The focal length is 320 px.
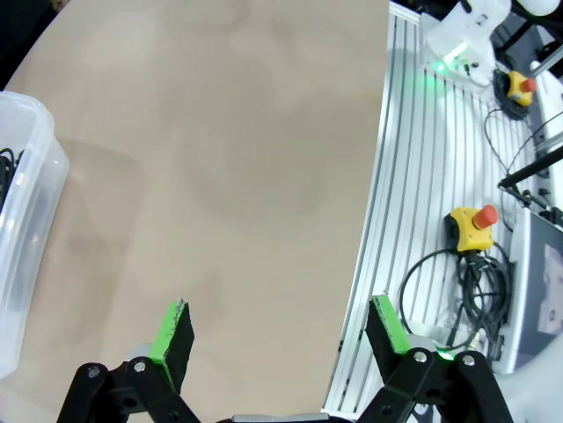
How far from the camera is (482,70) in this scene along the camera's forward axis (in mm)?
656

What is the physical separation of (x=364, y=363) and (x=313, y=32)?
55.4cm

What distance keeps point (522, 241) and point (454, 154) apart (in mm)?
248

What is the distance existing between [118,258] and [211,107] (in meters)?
0.220

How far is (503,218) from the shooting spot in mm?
617

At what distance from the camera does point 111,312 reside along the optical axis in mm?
313

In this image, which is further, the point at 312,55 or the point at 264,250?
the point at 312,55

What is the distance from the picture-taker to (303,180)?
38.9 centimetres

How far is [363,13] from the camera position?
492 mm

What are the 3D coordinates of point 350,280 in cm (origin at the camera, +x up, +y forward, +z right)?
(-7.6, 36.9, 8.3)

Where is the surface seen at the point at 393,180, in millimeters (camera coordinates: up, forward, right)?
(70, 579, 214)

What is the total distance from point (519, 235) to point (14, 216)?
0.841 metres

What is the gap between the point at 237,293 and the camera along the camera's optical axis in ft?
1.129

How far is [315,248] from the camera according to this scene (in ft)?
1.218

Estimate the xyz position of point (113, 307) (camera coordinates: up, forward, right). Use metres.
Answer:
(-0.102, 0.315, -0.187)

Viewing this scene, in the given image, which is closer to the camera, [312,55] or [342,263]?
[342,263]

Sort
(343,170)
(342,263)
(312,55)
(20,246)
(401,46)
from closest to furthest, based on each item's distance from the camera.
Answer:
(20,246) → (342,263) → (343,170) → (312,55) → (401,46)

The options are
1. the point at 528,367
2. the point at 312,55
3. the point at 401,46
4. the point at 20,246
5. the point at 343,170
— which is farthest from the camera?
the point at 401,46

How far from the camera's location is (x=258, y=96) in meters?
0.408

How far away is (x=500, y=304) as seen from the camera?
21.23 inches

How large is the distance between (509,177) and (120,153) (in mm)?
701

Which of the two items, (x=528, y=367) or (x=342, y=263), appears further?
(x=528, y=367)

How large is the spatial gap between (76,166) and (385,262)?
1.657 feet
